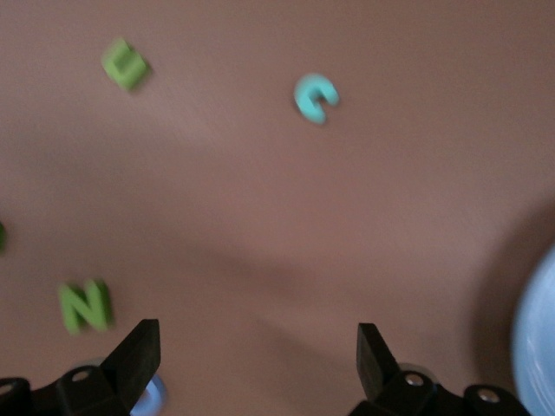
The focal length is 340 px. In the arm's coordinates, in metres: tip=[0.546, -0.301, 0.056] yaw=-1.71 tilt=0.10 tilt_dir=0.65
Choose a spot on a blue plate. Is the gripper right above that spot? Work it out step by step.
Blue plate: at (534, 322)
Going straight down, the gripper lands at: (271, 303)
Error right in the picture ≈ 0.162 m
Error up in the picture ≈ -0.009 m
Picture right, in the arm's axes = (cos(yaw), sin(yaw)) = (cos(-1.71), sin(-1.71)) = (-0.139, -0.990)
Picture up, in the arm's axes = (-sin(yaw), cos(yaw)) = (0.990, -0.139)
Move = error right × picture right + error up × picture up = 0.162 × (-0.139, -0.990) + (-0.009) × (0.990, -0.139) = (-0.031, -0.159) m
New position = tip + move = (0.546, -0.301) + (-0.031, -0.159) = (0.515, -0.460) m
Distance to move = √((-0.031)² + (-0.159)²) = 0.162 m
Lined up (within 0.02 m)? 0.162 ≥ 0.02, so no
